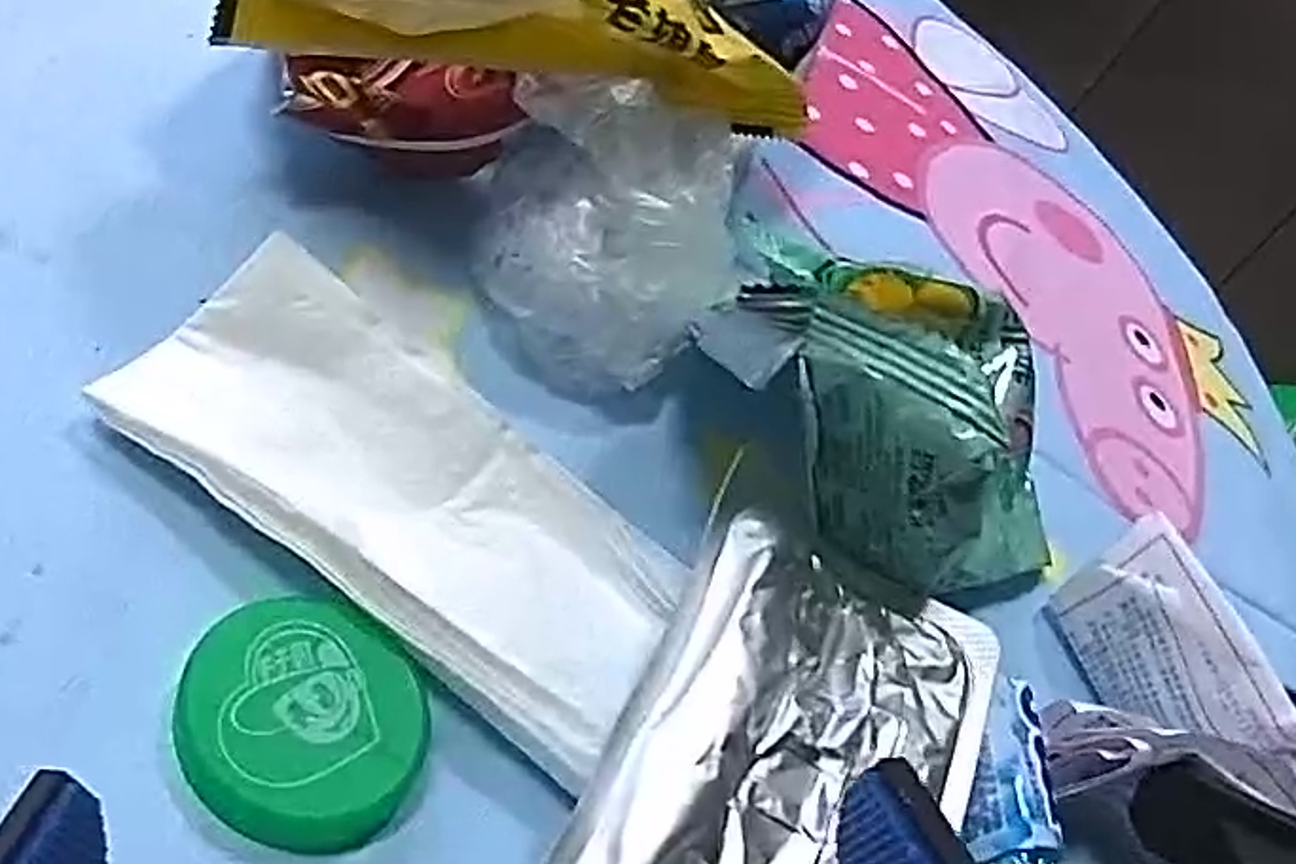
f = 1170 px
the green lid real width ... 4cm
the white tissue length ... 10cm
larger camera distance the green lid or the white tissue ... the white tissue
